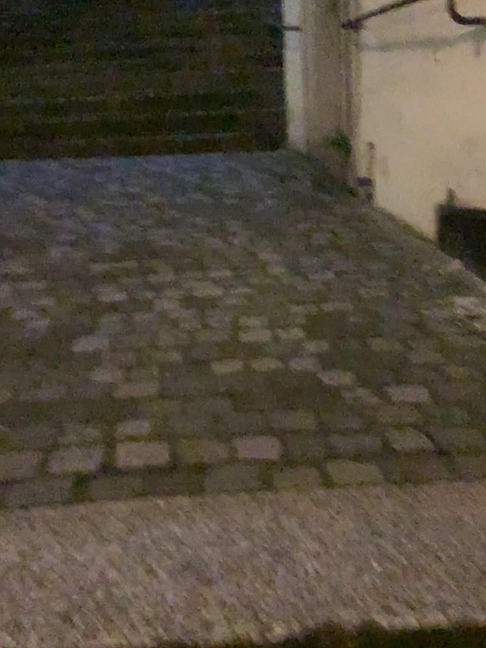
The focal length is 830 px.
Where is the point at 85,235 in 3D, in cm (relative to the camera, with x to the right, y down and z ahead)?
(-64, -36, 335)

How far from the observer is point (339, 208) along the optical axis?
12.5 ft

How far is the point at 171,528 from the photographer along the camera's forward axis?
1235 millimetres

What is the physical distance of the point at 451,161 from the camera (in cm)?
264

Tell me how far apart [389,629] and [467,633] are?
0.09 m

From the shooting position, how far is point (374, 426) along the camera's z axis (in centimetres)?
153

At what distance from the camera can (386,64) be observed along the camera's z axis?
3.38 meters

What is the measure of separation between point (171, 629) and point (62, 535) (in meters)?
0.29

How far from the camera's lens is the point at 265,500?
4.29 ft

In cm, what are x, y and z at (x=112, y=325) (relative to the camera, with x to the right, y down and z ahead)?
(-34, 0, 219)

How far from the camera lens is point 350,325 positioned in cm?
212

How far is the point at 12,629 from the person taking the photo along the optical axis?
1.00 meters

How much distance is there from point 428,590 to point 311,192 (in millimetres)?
3346

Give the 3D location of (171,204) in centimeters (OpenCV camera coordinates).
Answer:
(-34, -57, 395)

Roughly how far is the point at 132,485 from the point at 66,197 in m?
3.18

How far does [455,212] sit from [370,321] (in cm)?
67

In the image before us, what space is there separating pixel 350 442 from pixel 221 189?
3043 mm

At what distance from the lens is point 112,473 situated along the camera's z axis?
140 centimetres
